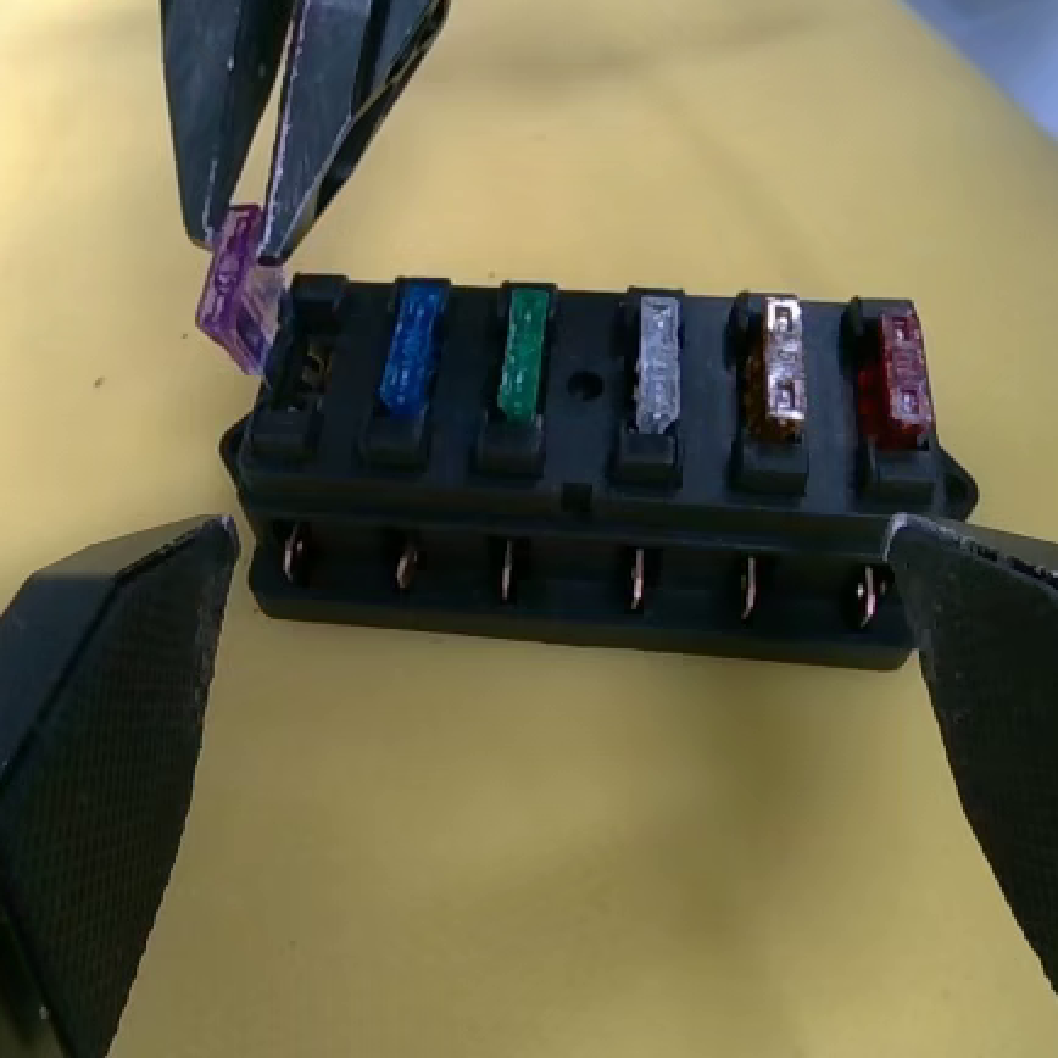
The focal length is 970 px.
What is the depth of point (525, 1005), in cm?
11.1
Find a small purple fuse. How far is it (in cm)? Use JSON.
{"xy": [237, 313], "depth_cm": 11.8}
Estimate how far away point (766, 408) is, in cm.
11.7
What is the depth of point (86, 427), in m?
0.166
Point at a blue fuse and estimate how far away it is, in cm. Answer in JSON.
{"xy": [422, 301], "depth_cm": 13.1}
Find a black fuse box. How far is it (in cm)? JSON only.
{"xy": [715, 535], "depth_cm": 12.0}
